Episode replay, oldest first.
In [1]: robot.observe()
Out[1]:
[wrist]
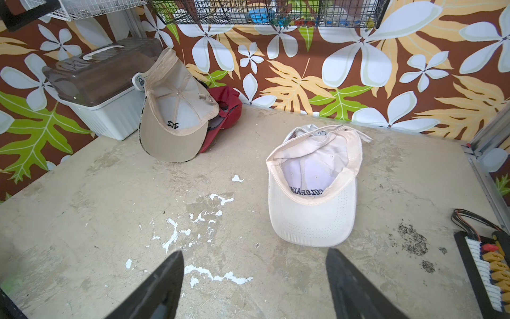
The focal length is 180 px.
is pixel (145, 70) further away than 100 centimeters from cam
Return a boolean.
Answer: False
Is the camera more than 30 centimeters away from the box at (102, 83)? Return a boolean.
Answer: True
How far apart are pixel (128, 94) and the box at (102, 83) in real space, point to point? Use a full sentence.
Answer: The Euclidean distance from pixel (128, 94) to the box at (102, 83) measures 6.9 centimeters.
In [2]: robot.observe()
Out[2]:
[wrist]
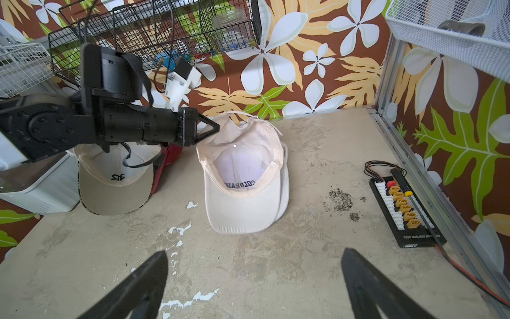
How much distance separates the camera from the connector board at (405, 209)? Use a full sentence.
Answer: In camera coordinates, the connector board at (405, 209) has a depth of 34.3 centimeters.
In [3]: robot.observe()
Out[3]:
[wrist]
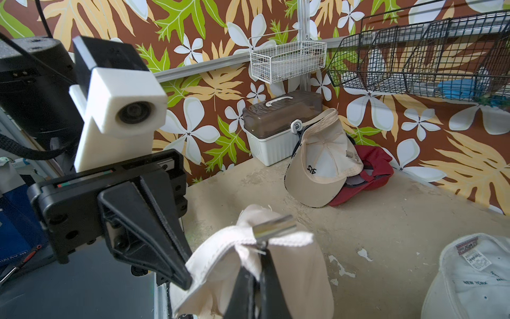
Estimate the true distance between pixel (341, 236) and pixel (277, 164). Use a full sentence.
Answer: A straight line from pixel (341, 236) to pixel (277, 164) would be 37.7 centimeters long.
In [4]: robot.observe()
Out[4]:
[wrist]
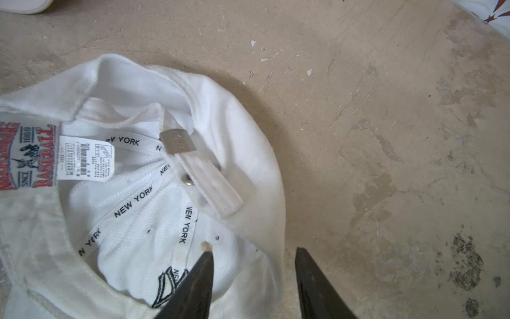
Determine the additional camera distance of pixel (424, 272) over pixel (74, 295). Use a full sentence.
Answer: Along the optical axis, pixel (424, 272) lies beyond pixel (74, 295) by 6.1 centimeters.
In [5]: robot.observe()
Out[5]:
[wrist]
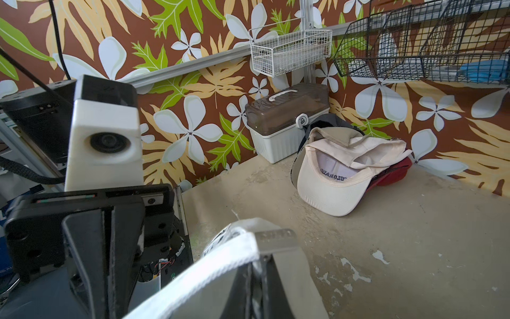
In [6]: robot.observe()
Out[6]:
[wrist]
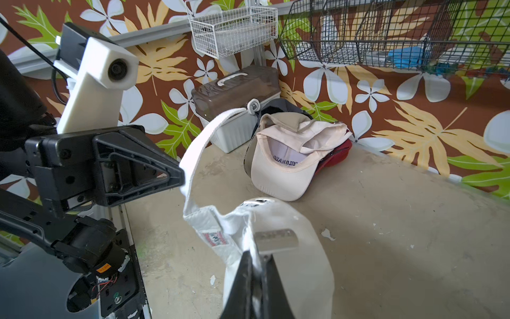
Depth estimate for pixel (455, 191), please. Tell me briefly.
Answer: The photo places pixel (455, 191) at a depth of 44.0 centimeters.
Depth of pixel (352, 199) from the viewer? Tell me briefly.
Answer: Pixel (352, 199) has a depth from the camera of 47.2 centimeters.
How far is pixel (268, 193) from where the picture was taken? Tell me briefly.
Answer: Judging by eye, pixel (268, 193) is 52.2 centimeters from the camera.
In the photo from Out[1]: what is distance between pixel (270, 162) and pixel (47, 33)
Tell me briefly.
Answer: The estimated distance from pixel (47, 33) to pixel (270, 162) is 73.1 centimeters.
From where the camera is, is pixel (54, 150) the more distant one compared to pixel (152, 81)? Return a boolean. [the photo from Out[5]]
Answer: False
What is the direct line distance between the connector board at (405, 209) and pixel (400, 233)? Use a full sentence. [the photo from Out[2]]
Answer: Measured point to point, the connector board at (405, 209) and pixel (400, 233) are 4.5 centimeters apart.
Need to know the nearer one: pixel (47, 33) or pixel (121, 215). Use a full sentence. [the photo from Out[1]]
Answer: Pixel (47, 33) and pixel (121, 215) differ in depth, and the closer of them is pixel (121, 215).
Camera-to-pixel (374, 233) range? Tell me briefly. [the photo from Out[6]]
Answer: The photo places pixel (374, 233) at a depth of 39.9 centimeters.
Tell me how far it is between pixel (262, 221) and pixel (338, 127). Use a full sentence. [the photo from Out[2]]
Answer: The real-world distance between pixel (262, 221) and pixel (338, 127) is approximately 38.2 centimeters.
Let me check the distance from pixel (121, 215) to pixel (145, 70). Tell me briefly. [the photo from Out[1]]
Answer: The estimated distance from pixel (145, 70) to pixel (121, 215) is 47.3 centimeters.
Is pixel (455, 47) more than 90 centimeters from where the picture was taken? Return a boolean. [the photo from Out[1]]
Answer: False
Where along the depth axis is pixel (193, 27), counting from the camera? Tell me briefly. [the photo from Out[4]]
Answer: The z-distance from the camera to pixel (193, 27) is 19.3 centimeters.
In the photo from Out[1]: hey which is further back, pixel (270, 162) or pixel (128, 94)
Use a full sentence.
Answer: Between pixel (270, 162) and pixel (128, 94), the object deeper in the scene is pixel (128, 94).
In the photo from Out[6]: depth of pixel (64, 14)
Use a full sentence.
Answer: The estimated depth of pixel (64, 14) from the camera is 43.1 centimeters.
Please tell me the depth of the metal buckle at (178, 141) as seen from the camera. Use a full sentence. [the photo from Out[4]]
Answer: Looking through the camera, the metal buckle at (178, 141) is about 12.4 centimeters away.
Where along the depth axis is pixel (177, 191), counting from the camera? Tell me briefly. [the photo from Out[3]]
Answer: Looking through the camera, pixel (177, 191) is about 18.9 centimeters away.
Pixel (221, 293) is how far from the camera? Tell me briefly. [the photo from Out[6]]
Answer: The scene depth at pixel (221, 293) is 36.9 centimeters.
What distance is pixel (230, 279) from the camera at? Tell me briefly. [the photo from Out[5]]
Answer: The z-distance from the camera to pixel (230, 279) is 11.1 centimeters.
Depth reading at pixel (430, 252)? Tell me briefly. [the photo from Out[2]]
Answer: The camera sees pixel (430, 252) at a depth of 30.9 centimeters.
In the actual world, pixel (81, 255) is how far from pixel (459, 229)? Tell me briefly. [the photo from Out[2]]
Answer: Straight-line distance, pixel (81, 255) to pixel (459, 229): 87.1 centimeters.
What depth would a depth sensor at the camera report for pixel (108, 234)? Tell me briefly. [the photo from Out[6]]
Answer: The photo places pixel (108, 234) at a depth of 38.9 centimeters.
